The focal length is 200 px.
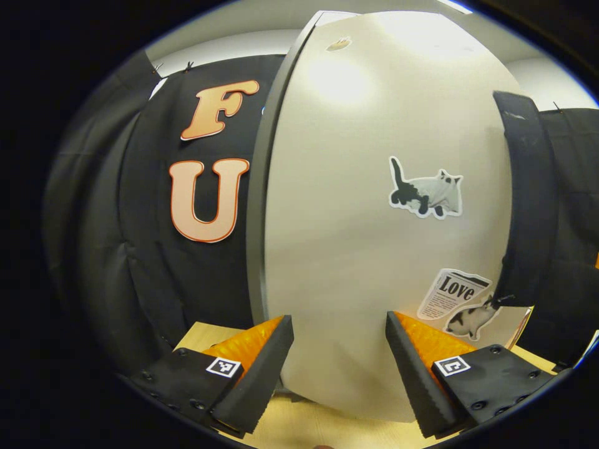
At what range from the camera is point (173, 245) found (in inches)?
25.58

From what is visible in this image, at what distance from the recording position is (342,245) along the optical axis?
0.523 feet

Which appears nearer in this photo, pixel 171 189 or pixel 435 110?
pixel 435 110

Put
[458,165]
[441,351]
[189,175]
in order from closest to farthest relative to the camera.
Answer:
[441,351] → [458,165] → [189,175]

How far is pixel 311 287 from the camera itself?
6.64 inches

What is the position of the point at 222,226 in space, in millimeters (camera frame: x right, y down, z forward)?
(-259, 5, 633)

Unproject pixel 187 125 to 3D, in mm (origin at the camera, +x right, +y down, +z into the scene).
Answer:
(-457, -421, 595)

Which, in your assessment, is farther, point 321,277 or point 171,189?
point 171,189

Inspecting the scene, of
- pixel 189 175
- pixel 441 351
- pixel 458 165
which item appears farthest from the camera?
pixel 189 175

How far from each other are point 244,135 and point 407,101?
0.59 metres

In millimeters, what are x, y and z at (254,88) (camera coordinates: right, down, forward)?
(-210, -587, 593)

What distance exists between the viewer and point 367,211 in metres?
0.15

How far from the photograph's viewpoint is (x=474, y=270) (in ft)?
0.40

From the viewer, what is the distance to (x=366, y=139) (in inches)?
5.90

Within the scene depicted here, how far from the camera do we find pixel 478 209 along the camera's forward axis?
11.9 centimetres

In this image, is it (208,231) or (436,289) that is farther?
(208,231)

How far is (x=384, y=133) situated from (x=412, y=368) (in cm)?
19.2

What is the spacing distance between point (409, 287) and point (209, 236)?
63.7 cm

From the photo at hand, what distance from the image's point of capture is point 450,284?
0.13 meters

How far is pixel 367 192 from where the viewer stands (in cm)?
15.2

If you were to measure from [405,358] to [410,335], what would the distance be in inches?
0.89

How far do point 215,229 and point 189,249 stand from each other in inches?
5.83

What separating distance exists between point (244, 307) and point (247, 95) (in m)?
0.91
